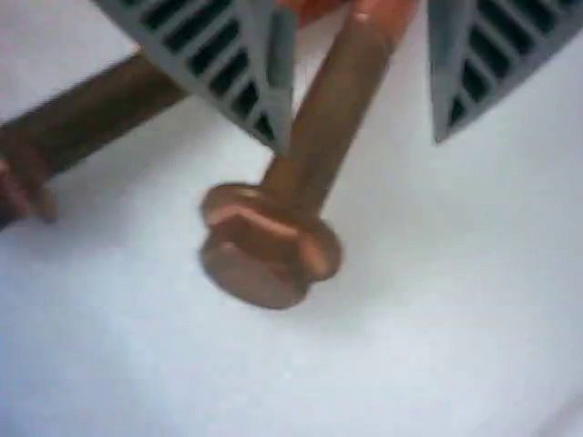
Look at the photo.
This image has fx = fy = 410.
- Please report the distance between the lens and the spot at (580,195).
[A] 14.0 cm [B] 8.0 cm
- [A]
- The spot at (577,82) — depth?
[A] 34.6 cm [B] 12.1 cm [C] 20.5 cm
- [B]
